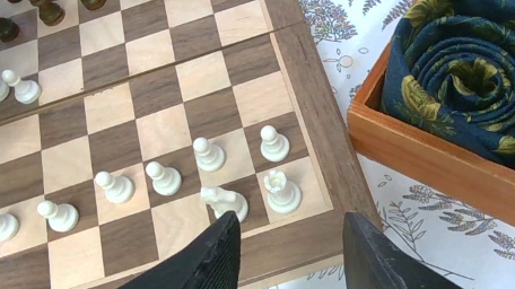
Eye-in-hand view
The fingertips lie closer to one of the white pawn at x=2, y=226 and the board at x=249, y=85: the board.
